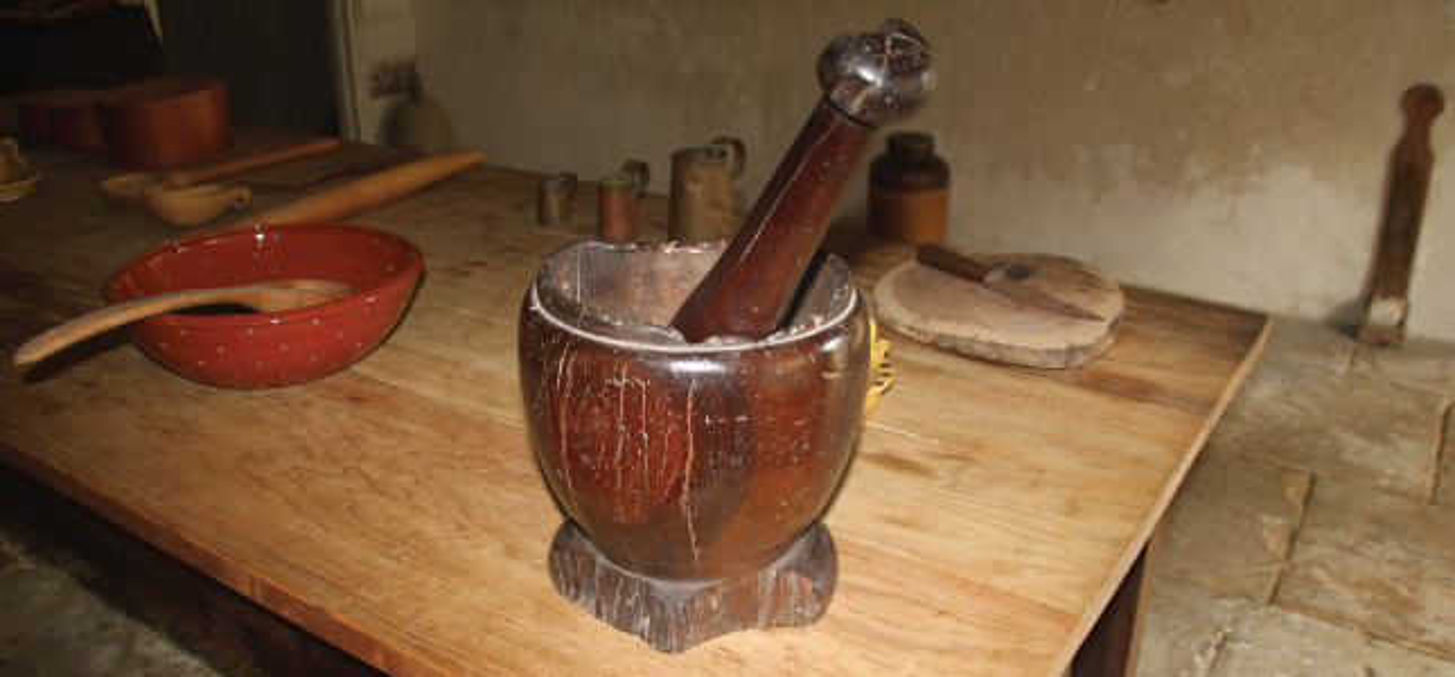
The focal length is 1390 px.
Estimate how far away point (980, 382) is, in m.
1.262
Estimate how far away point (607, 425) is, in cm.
85.5
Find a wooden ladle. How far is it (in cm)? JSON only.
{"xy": [183, 299], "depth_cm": 113.4}
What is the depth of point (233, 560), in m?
0.997
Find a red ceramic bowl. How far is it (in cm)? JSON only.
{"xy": [280, 330], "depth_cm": 116.7}
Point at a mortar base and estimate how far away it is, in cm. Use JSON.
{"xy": [691, 599], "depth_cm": 92.1}
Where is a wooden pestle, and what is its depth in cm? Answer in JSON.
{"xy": [810, 183], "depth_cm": 87.2}
